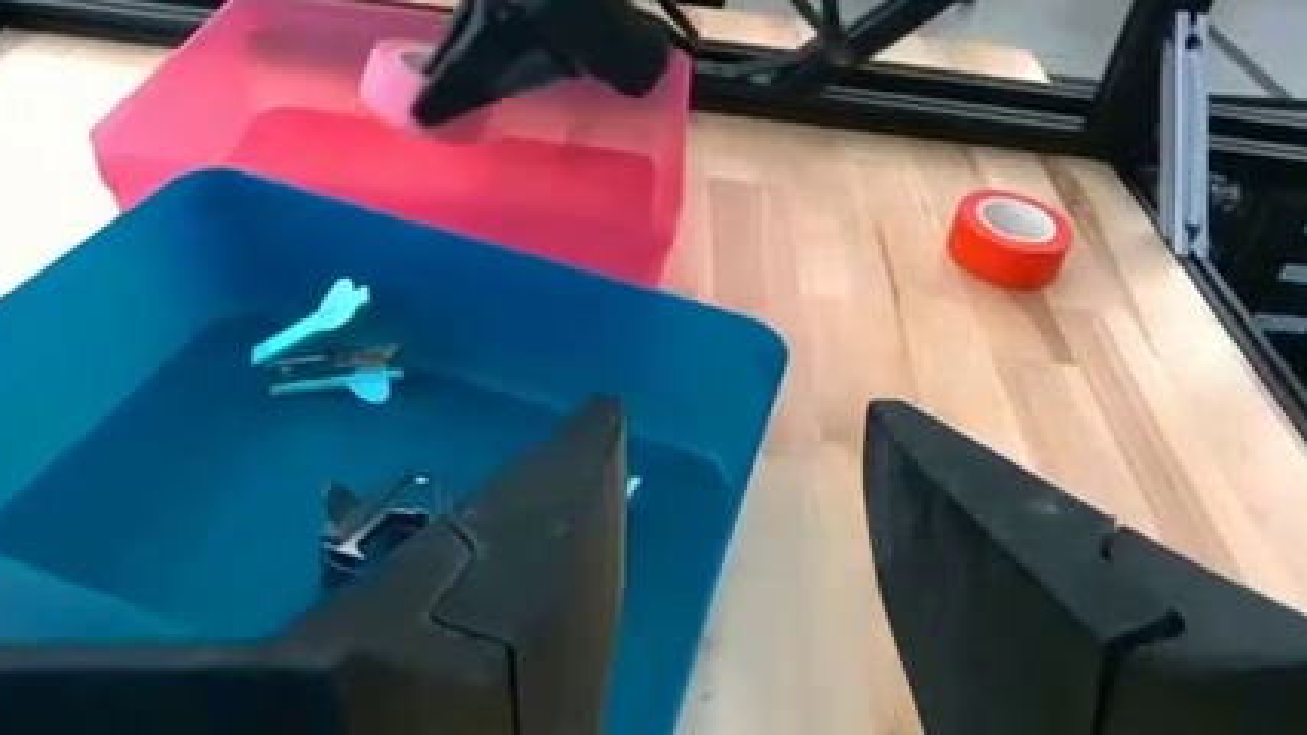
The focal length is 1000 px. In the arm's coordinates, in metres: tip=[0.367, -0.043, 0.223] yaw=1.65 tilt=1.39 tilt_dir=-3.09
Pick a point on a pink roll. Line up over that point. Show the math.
Pink roll: pixel (393, 71)
Where the gripper would land: below the picture
Error right in the picture ≈ -0.118 m
Error up in the picture ≈ 0.351 m
Picture right, in the arm's axes = (cos(yaw), sin(yaw)) = (cos(1.65), sin(1.65)) = (-0.079, 0.997)
Picture up, in the arm's axes = (-sin(yaw), cos(yaw)) = (-0.997, -0.079)
Move = error right * picture right + error up * picture up = -0.118 * (-0.079, 0.997) + 0.351 * (-0.997, -0.079) = (-0.341, -0.145) m
New position = tip + move = (0.367, -0.043) + (-0.341, -0.145) = (0.026, -0.188) m
Distance to move = sqrt((-0.341)^2 + (-0.145)^2) = 0.371 m
Lined up already (within 0.02 m)? 0.371 >= 0.02, so no
